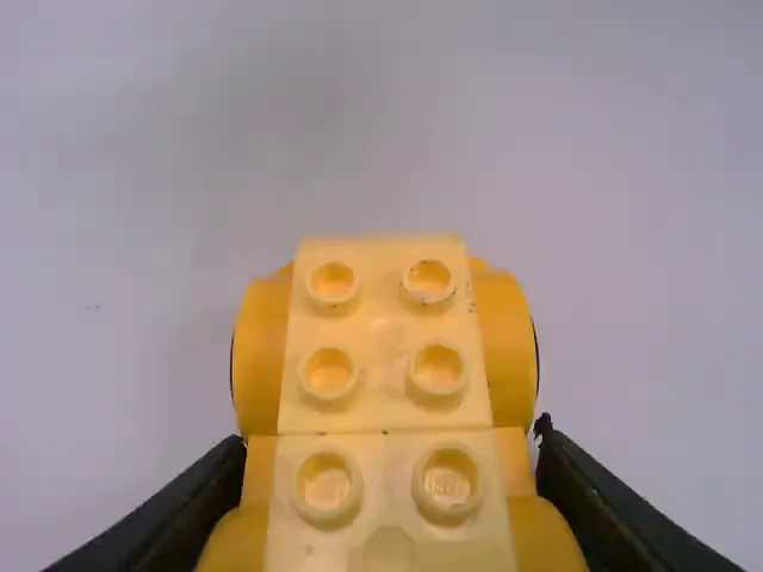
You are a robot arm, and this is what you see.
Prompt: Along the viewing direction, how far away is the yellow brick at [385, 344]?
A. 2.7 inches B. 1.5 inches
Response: A

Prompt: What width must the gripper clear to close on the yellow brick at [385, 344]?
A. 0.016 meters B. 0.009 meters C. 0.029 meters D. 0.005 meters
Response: C

